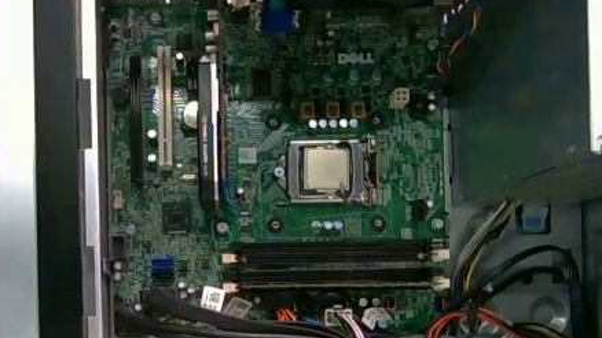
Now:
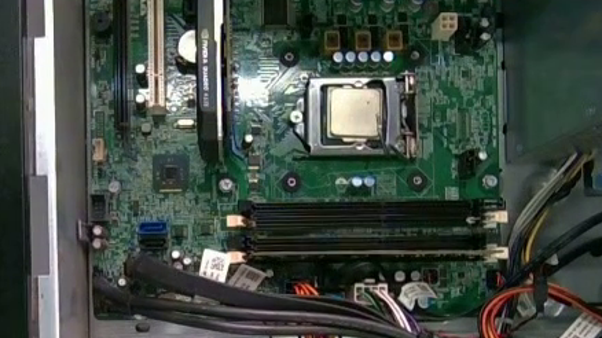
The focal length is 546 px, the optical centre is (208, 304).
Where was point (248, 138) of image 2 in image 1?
[239, 189]
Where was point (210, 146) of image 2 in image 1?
[209, 198]
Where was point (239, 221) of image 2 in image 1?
[233, 259]
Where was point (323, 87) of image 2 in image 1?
[301, 147]
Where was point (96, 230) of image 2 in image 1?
[117, 265]
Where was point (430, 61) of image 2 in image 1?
[389, 125]
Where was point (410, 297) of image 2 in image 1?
[371, 319]
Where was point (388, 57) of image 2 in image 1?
[353, 123]
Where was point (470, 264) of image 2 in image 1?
[421, 291]
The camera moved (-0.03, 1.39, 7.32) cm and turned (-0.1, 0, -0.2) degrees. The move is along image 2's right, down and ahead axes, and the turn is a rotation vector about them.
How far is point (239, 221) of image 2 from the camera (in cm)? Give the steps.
Same point in image 1: (233, 259)
Lens distortion: small
With the camera's turn undone = (233, 259) rotated by (0.1, 0, 0.2) degrees = (233, 258)
Parallax in y = 258 − 221 = 37 px
Pixels from centre = 258 − 304 = -46 px
Depth = (focal length × move down − pixels from centre × move ahead) ÷ parallax = (546 × 1.39 − (-46) × 7.32) ÷ 37 = (758.94 − (-336.72)) ÷ 37 = 1095.66 ÷ 37 = 29.6 cm
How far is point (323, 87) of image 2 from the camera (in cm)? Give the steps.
Same point in image 1: (301, 147)
Lens distortion: small
With the camera's turn undone = (301, 147) rotated by (0.1, 0, 0.2) degrees = (302, 146)
Parallax in y = 146 − 87 = 59 px
Pixels from centre = 146 − 304 = -158 px
Depth = (focal length × move down − pixels from centre × move ahead) ÷ parallax = (546 × 1.39 − (-158) × 7.32) ÷ 59 = (758.94 − (-1156.56)) ÷ 59 = 1915.5 ÷ 59 = 32.5 cm
